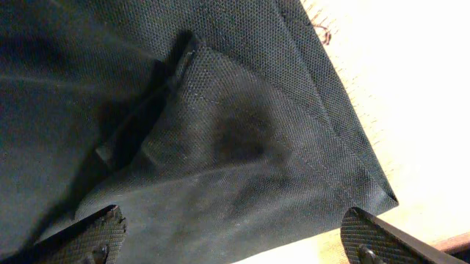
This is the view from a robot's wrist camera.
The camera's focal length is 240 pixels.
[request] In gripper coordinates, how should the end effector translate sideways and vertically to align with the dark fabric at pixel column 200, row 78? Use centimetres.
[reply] left 1.2 cm, up 5.2 cm
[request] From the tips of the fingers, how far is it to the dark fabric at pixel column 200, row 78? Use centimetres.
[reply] 5.6 cm
